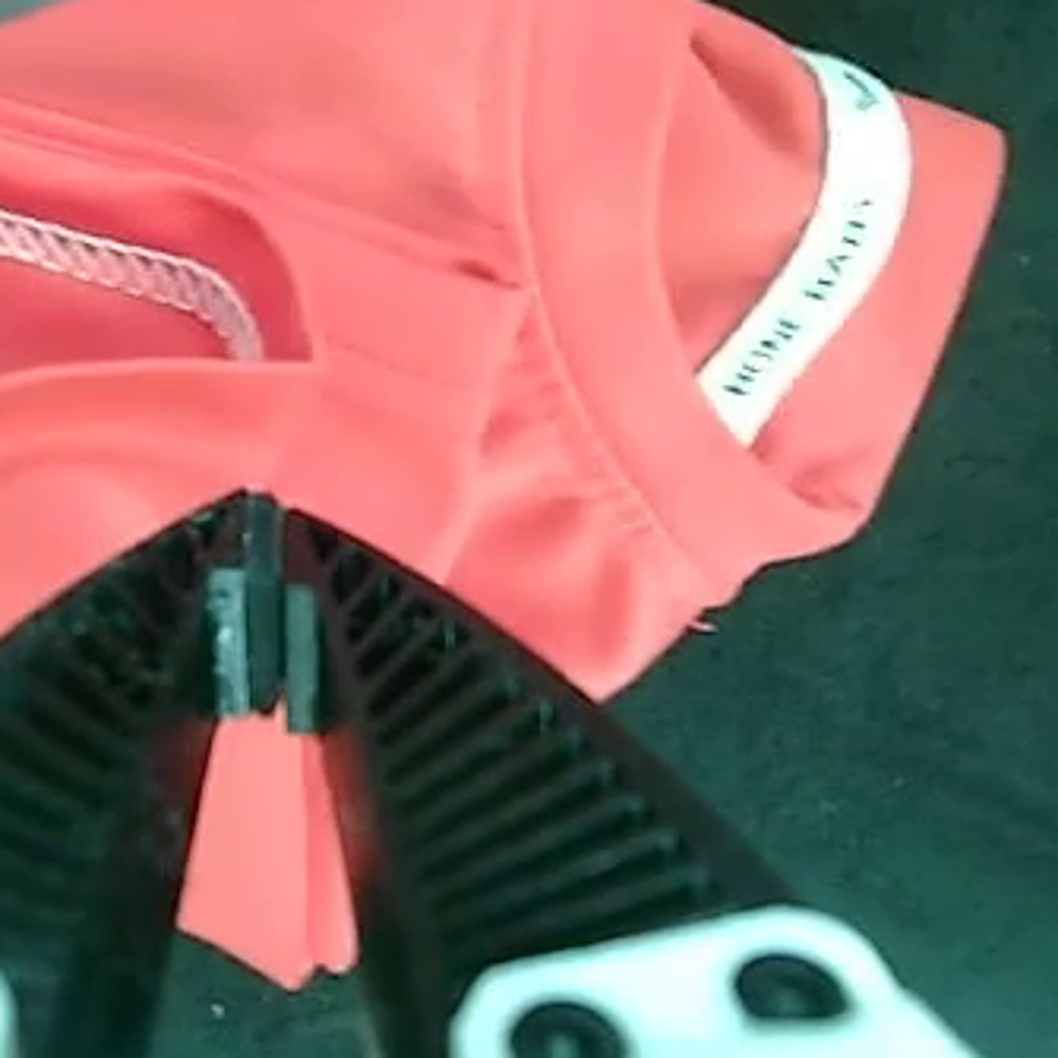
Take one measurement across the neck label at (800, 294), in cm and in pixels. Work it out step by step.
True span: about 4.1 cm
Opposite edges: (758, 435), (867, 75)
Span in the image = sqrt((867 - 758)^2 + (435 - 75)^2) = 376 px
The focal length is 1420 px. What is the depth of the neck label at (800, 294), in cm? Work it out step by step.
Depth = focal length * true span / span in the image = 1420 * 4.1 / 376 = 15.5 cm
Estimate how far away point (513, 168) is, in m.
0.149
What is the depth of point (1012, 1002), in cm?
21.2
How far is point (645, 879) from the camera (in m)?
0.086
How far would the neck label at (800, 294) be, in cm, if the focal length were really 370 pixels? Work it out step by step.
Depth = focal length * true span / span in the image = 370 * 4.1 / 376 = 4.0 cm
